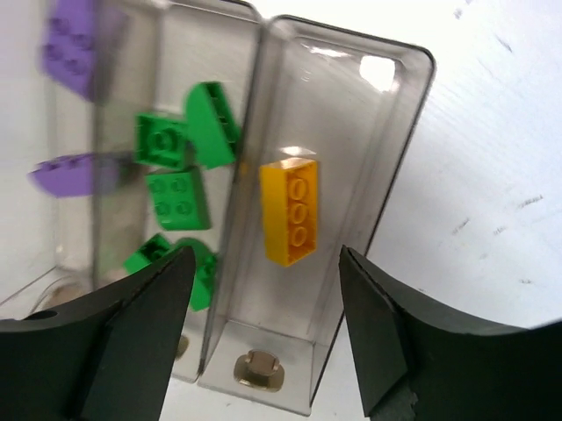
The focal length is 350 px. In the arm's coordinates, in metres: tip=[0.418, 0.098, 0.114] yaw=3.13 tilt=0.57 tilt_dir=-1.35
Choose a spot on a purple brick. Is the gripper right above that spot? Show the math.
Purple brick: pixel (73, 48)
Spot straight below the gripper: (286, 208)
Offset right in the image ~ -0.131 m
Offset up in the image ~ 0.091 m
Image right, in the arm's axes = (cos(yaw), sin(yaw)) = (cos(3.13), sin(3.13)) = (-1.000, 0.012)
Image up, in the arm's axes = (-sin(yaw), cos(yaw)) = (-0.012, -1.000)
Move = offset right * image right + offset up * image up = -0.131 * (-1.000, 0.012) + 0.091 * (-0.012, -1.000) = (0.130, -0.093) m
Target = tip + move = (0.418, 0.098) + (0.130, -0.093) = (0.548, 0.005) m
Length of the move = sqrt(0.130**2 + (-0.093)**2) = 0.160 m
Lined up (within 0.02 m)? 0.160 >= 0.02, so no
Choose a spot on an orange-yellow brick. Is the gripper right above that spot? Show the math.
Orange-yellow brick: pixel (287, 180)
Spot straight below the gripper: (286, 208)
Offset right in the image ~ -0.001 m
Offset up in the image ~ 0.016 m
Image right, in the arm's axes = (cos(yaw), sin(yaw)) = (cos(3.13), sin(3.13)) = (-1.000, 0.012)
Image up, in the arm's axes = (-sin(yaw), cos(yaw)) = (-0.012, -1.000)
Move = offset right * image right + offset up * image up = -0.001 * (-1.000, 0.012) + 0.016 * (-0.012, -1.000) = (0.001, -0.016) m
Target = tip + move = (0.418, 0.098) + (0.001, -0.016) = (0.419, 0.082) m
Length of the move = sqrt(0.001**2 + (-0.016)**2) = 0.016 m
Lined up (within 0.02 m)? 0.016 < 0.02, so yes
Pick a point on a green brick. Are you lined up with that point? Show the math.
Green brick: pixel (176, 192)
Spot straight below the gripper: (286, 208)
Offset right in the image ~ -0.075 m
Offset up in the image ~ 0.004 m
Image right, in the arm's axes = (cos(yaw), sin(yaw)) = (cos(3.13), sin(3.13)) = (-1.000, 0.012)
Image up, in the arm's axes = (-sin(yaw), cos(yaw)) = (-0.012, -1.000)
Move = offset right * image right + offset up * image up = -0.075 * (-1.000, 0.012) + 0.004 * (-0.012, -1.000) = (0.075, -0.005) m
Target = tip + move = (0.418, 0.098) + (0.075, -0.005) = (0.493, 0.093) m
Length of the move = sqrt(0.075**2 + (-0.005)**2) = 0.075 m
Lined up (within 0.02 m)? 0.075 >= 0.02, so no
